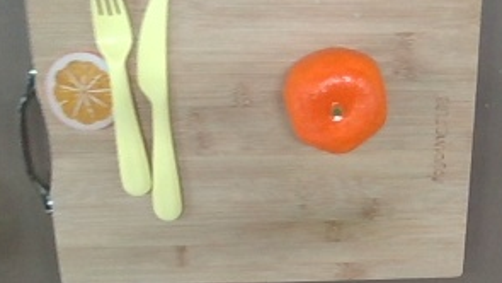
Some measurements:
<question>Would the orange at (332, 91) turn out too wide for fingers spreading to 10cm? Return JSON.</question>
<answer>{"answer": false}</answer>
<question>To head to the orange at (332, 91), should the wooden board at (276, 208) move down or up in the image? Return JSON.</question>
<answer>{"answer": "up"}</answer>
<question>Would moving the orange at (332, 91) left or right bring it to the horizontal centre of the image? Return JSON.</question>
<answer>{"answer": "left"}</answer>
